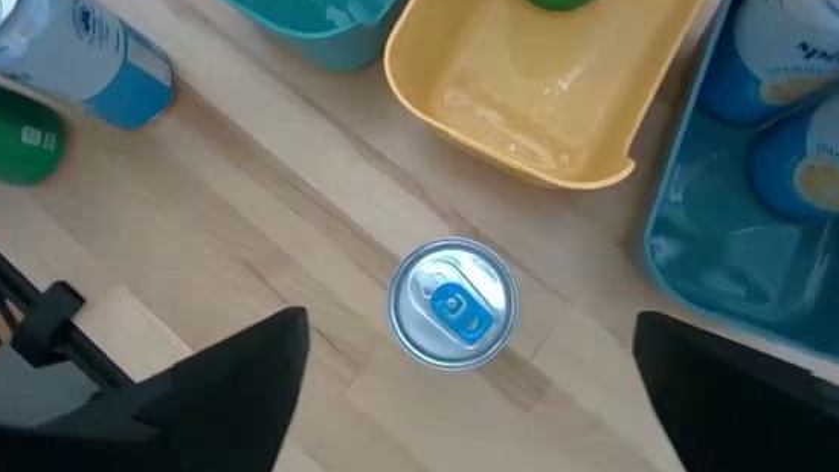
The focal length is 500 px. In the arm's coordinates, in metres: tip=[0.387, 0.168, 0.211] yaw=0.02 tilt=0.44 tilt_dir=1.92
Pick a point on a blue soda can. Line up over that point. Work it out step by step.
Blue soda can: at (455, 304)
Where the gripper would land: (484, 300)
Error right in the image ~ -0.011 m
Error up in the image ~ -0.003 m
Image right, in the arm's axes = (cos(yaw), sin(yaw)) = (cos(0.02), sin(0.02)) = (1.000, 0.020)
Image up, in the arm's axes = (-sin(yaw), cos(yaw)) = (-0.020, 1.000)
Move = error right * image right + error up * image up = -0.011 * (1.000, 0.020) + (-0.003) * (-0.020, 1.000) = (-0.011, -0.003) m
New position = tip + move = (0.387, 0.168) + (-0.011, -0.003) = (0.376, 0.165) m
Distance to move = sqrt((-0.011)**2 + (-0.003)**2) = 0.011 m
Lined up before moving (within 0.02 m)? 0.011 < 0.02, so yes
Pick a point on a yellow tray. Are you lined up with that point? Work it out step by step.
Yellow tray: at (537, 98)
Where the gripper would land: (484, 300)
Error right in the image ~ 0.031 m
Error up in the image ~ 0.123 m
Image right, in the arm's axes = (cos(yaw), sin(yaw)) = (cos(0.02), sin(0.02)) = (1.000, 0.020)
Image up, in the arm's axes = (-sin(yaw), cos(yaw)) = (-0.020, 1.000)
Move = error right * image right + error up * image up = 0.031 * (1.000, 0.020) + 0.123 * (-0.020, 1.000) = (0.029, 0.124) m
New position = tip + move = (0.387, 0.168) + (0.029, 0.124) = (0.416, 0.292) m
Distance to move = sqrt(0.029**2 + 0.124**2) = 0.127 m
Lined up (within 0.02 m)? 0.127 >= 0.02, so no
